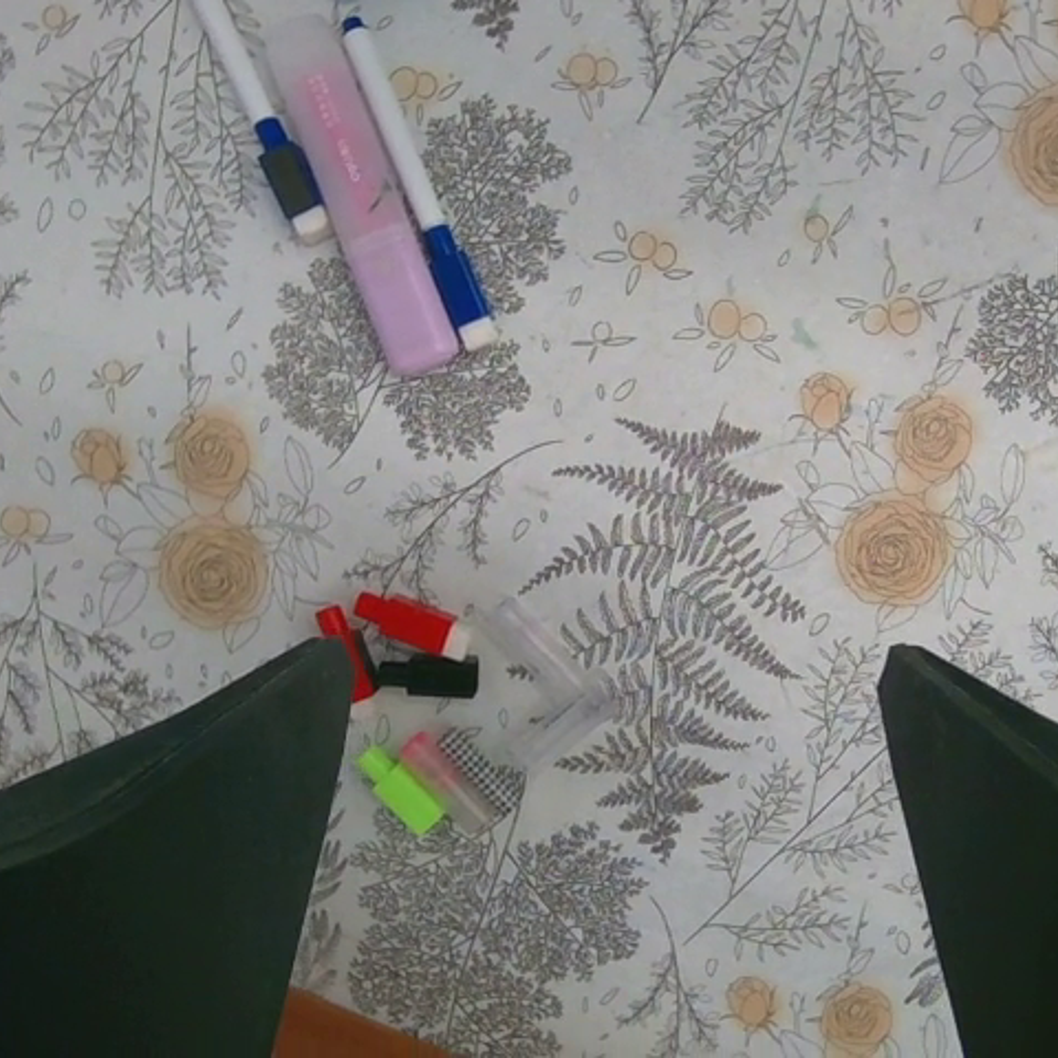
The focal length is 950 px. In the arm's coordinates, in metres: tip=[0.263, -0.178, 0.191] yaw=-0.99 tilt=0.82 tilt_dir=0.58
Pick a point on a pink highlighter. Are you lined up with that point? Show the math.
Pink highlighter: at (327, 109)
Where the gripper would land if it went straight down: (627, 567)
Error right in the picture ≈ -0.096 m
Error up in the picture ≈ 0.148 m
Picture right, in the arm's axes = (cos(yaw), sin(yaw)) = (cos(-0.99), sin(-0.99)) = (0.549, -0.836)
Picture up, in the arm's axes = (-sin(yaw), cos(yaw)) = (0.836, 0.549)
Move = error right × picture right + error up × picture up = -0.096 × (0.549, -0.836) + 0.148 × (0.836, 0.549) = (0.071, 0.162) m
Target = tip + move = (0.263, -0.178) + (0.071, 0.162) = (0.334, -0.016) m
Distance to move = √(0.071² + 0.162²) = 0.177 m
Lined up (within 0.02 m)? 0.177 ≥ 0.02, so no
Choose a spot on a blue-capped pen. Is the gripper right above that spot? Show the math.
Blue-capped pen: at (450, 265)
Where the gripper would land if it went straight down: (627, 567)
Error right in the picture ≈ -0.057 m
Error up in the picture ≈ 0.099 m
Picture right, in the arm's axes = (cos(yaw), sin(yaw)) = (cos(-0.99), sin(-0.99)) = (0.549, -0.836)
Picture up, in the arm's axes = (-sin(yaw), cos(yaw)) = (0.836, 0.549)
Move = error right × picture right + error up × picture up = -0.057 × (0.549, -0.836) + 0.099 × (0.836, 0.549) = (0.051, 0.102) m
Target = tip + move = (0.263, -0.178) + (0.051, 0.102) = (0.314, -0.076) m
Distance to move = √(0.051² + 0.102²) = 0.114 m
Lined up (within 0.02 m)? 0.114 ≥ 0.02, so no
